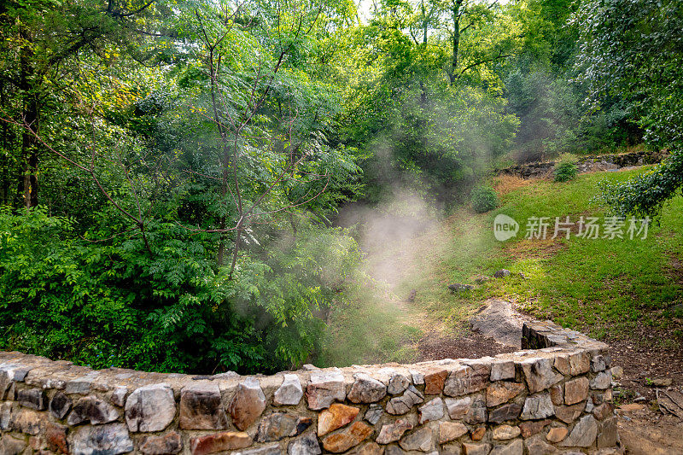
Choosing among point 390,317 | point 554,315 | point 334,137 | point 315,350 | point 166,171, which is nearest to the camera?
point 166,171

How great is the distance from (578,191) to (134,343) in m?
12.9

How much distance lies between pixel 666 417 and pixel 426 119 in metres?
10.6

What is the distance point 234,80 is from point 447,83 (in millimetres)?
11653

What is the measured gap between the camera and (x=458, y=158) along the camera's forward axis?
42.5ft

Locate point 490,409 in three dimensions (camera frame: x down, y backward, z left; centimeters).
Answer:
(133, -218, -109)

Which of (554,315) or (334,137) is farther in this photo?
(334,137)

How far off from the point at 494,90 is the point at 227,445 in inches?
647

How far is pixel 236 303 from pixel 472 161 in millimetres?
12908

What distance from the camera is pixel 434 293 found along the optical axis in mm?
8016

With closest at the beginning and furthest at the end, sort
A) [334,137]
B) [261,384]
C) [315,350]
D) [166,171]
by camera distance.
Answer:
[261,384] < [166,171] < [315,350] < [334,137]

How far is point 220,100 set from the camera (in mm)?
3059

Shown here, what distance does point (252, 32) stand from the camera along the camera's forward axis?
6.89 meters

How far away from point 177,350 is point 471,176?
13.7m

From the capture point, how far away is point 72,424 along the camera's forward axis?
66.1 inches

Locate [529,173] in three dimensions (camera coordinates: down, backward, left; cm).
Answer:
(-237, -1305, -828)

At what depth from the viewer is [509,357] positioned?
2.50m

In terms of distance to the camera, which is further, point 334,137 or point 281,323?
point 334,137

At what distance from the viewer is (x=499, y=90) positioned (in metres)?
13.4

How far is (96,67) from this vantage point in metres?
4.66

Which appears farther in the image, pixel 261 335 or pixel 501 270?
pixel 501 270

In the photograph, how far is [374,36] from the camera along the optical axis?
41.1 feet

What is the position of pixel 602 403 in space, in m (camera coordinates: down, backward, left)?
(1.52, -2.56, -2.25)
